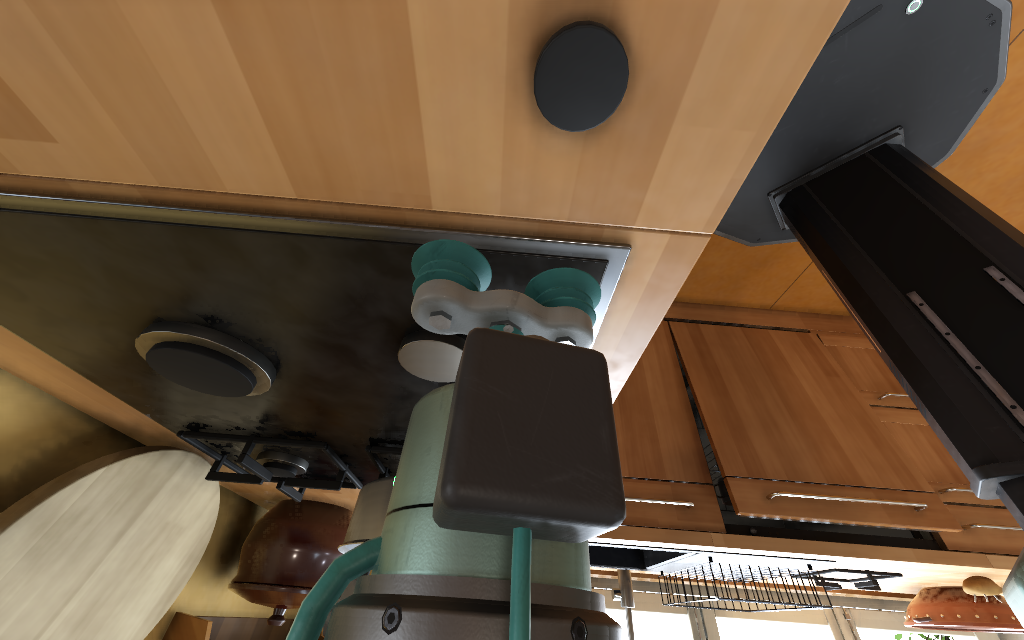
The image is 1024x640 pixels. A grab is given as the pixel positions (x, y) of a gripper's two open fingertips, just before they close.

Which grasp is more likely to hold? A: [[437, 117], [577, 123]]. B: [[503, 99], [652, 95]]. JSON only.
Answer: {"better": "B", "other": "finger_hits_object"}

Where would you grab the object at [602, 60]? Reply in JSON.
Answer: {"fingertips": [[511, 101], [654, 50]]}

